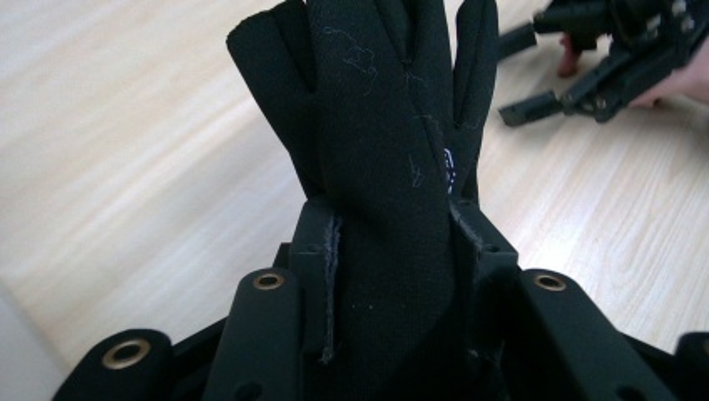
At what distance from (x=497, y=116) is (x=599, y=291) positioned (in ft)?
0.500

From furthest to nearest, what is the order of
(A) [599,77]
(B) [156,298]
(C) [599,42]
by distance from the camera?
(C) [599,42] > (A) [599,77] > (B) [156,298]

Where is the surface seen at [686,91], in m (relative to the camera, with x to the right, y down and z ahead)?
(0.256, -0.085, 0.278)

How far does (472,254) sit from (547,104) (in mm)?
237

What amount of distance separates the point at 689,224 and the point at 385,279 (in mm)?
321

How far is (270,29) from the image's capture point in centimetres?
9.2

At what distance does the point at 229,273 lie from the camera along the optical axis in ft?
0.755

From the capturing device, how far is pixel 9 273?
0.712 ft

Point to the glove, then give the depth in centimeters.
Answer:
(377, 142), 8.7 centimeters

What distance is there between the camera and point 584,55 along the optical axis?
33.6 centimetres

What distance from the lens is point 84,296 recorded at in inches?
8.51

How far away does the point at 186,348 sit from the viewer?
6.6 centimetres

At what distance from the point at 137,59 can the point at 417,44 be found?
0.281 meters

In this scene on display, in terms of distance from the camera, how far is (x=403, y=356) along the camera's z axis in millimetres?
80

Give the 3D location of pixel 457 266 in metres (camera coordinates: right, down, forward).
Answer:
(0.024, 0.015, 0.084)

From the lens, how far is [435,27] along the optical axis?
0.313ft

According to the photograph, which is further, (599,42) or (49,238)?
(599,42)

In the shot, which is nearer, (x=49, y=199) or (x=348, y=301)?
(x=348, y=301)
